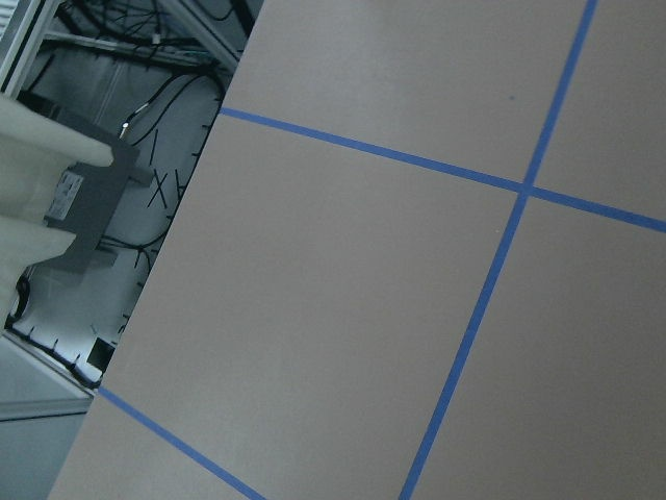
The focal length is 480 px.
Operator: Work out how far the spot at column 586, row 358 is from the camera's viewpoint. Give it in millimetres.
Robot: Roughly 433 millimetres.
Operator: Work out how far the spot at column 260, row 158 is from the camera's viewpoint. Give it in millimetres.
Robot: Roughly 609 millimetres.
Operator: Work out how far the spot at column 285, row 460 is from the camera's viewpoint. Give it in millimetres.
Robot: Roughly 516 millimetres.
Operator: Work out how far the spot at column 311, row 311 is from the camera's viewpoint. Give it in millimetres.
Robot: Roughly 541 millimetres.
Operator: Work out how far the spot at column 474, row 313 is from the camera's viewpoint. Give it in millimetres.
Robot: Roughly 476 millimetres.
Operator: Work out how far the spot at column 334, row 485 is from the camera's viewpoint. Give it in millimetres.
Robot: Roughly 492 millimetres.
